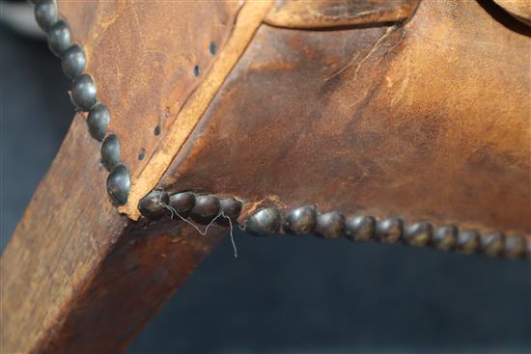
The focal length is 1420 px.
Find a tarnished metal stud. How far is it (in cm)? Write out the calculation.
Pixel: (119, 184)
Edges: (118, 204), (120, 164)
Size in the image = sqrt((120 - 118)^2 + (204 - 164)^2) = 40 px
Actual size ≈ 1.1 cm
Depth = focal length * actual size / size in the image = 1420 * 1.1 / 40 = 39.1 cm
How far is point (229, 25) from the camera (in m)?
0.358
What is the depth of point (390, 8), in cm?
37.2
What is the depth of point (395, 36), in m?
0.383
